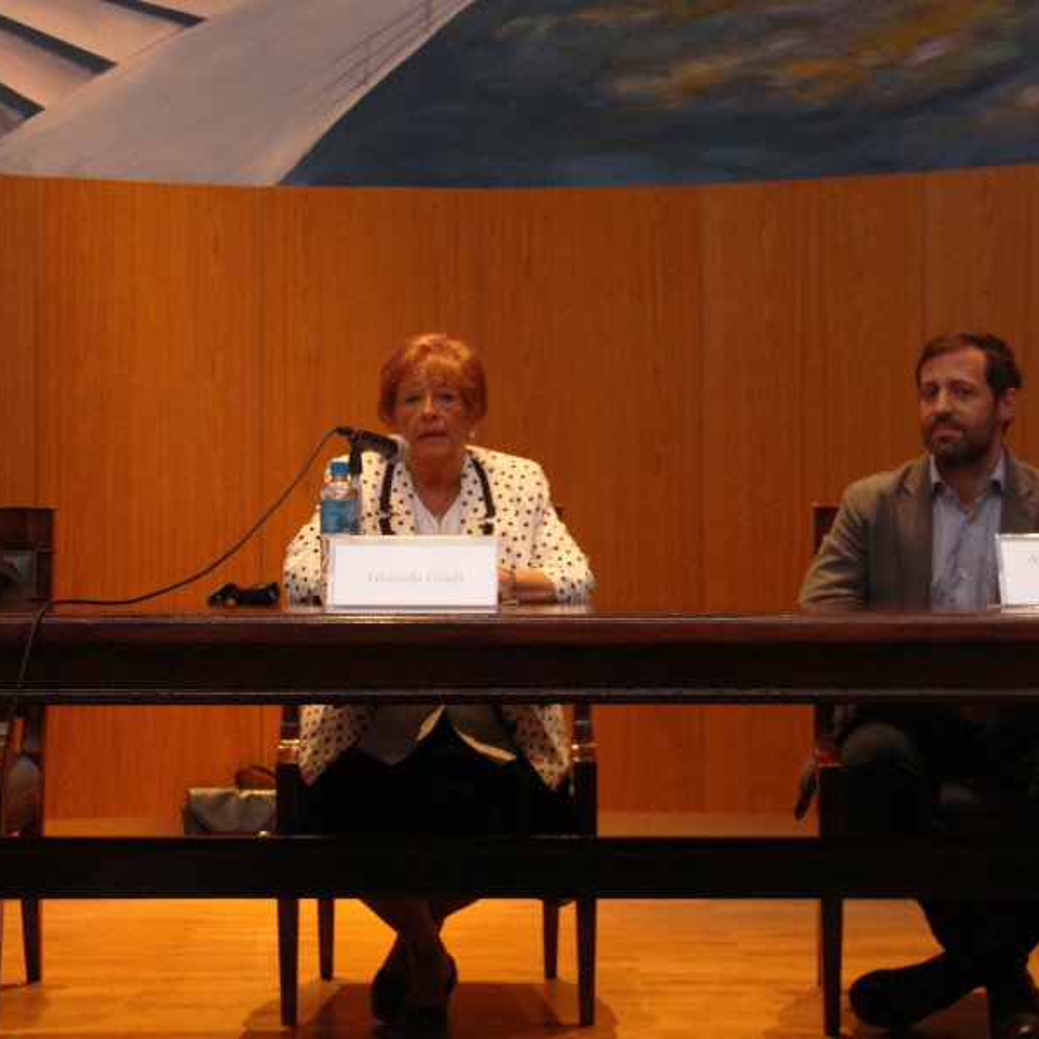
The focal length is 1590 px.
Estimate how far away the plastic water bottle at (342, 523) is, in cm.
249.6
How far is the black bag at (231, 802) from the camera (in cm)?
469.5
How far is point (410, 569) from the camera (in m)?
2.04
